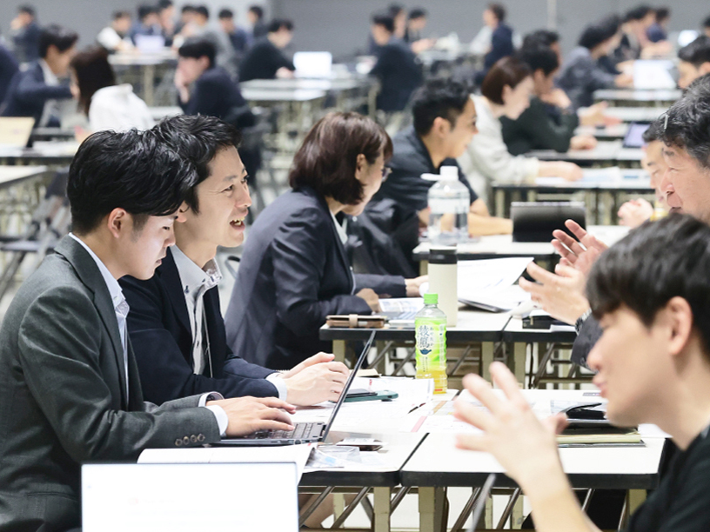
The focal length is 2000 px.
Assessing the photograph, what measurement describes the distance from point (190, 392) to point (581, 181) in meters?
6.06

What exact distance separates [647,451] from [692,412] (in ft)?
4.91

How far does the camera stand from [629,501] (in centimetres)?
366

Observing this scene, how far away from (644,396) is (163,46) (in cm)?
2330

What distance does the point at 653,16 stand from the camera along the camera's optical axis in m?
28.8

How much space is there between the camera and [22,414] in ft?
10.6

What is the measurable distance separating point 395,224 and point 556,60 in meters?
6.14

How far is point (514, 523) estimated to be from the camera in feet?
16.7

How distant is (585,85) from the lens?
58.2 ft

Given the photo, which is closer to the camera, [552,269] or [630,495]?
[630,495]

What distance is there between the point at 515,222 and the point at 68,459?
438 centimetres

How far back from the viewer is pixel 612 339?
6.95 feet

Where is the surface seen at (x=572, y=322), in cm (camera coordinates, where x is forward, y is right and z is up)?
(444, 48, -13)

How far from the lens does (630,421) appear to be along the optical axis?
2144 mm

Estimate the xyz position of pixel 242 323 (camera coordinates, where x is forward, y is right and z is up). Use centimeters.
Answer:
(557, -31, -16)

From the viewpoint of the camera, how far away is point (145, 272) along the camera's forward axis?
11.7 feet

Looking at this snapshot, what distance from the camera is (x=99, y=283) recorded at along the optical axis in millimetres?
3390

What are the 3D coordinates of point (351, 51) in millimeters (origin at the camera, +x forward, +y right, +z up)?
(34463, -53, 3693)

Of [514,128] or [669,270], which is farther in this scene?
[514,128]

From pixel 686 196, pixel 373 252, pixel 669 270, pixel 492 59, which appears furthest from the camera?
pixel 492 59

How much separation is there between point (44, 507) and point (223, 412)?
510mm

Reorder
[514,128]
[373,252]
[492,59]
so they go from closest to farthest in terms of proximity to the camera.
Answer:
[373,252]
[514,128]
[492,59]

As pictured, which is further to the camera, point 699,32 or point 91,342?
point 699,32
